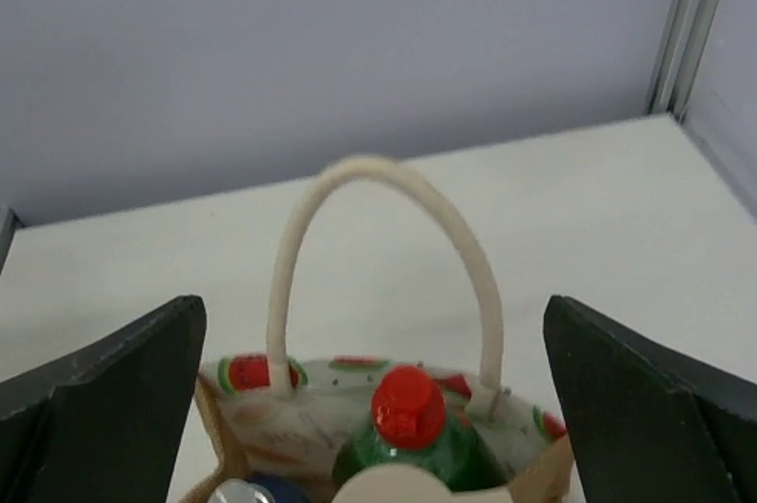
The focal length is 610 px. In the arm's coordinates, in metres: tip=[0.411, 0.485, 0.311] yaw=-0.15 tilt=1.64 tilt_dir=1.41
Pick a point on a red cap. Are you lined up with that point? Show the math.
Red cap: pixel (408, 401)
Spot straight below the gripper: (394, 469)
Gap right in the picture ~ 0.007 m
Gap up in the picture ~ 0.028 m
Picture right, in the arm's axes = (cos(yaw), sin(yaw)) = (cos(-0.15), sin(-0.15)) = (0.989, -0.149)
Picture up, in the arm's axes = (-sin(yaw), cos(yaw)) = (0.149, 0.989)
Move = gap right * picture right + gap up * picture up = 0.007 * (0.989, -0.149) + 0.028 * (0.149, 0.989) = (0.011, 0.027) m
Goal = tip + move = (0.411, 0.485) + (0.011, 0.027) = (0.422, 0.512) m
Length of the move = sqrt(0.011**2 + 0.027**2) = 0.029 m
Lined up (within 0.02 m)? 0.029 >= 0.02, so no
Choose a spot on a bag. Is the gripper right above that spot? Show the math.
Bag: pixel (277, 414)
Spot straight below the gripper: (394, 469)
Gap right in the picture ~ -0.066 m
Gap up in the picture ~ 0.066 m
Picture right, in the arm's axes = (cos(yaw), sin(yaw)) = (cos(-0.15), sin(-0.15)) = (0.989, -0.149)
Picture up, in the arm's axes = (-sin(yaw), cos(yaw)) = (0.149, 0.989)
Move = gap right * picture right + gap up * picture up = -0.066 * (0.989, -0.149) + 0.066 * (0.149, 0.989) = (-0.055, 0.075) m
Goal = tip + move = (0.411, 0.485) + (-0.055, 0.075) = (0.356, 0.560) m
Length of the move = sqrt((-0.055)**2 + 0.075**2) = 0.093 m
Lined up (within 0.02 m)? 0.093 >= 0.02, so no
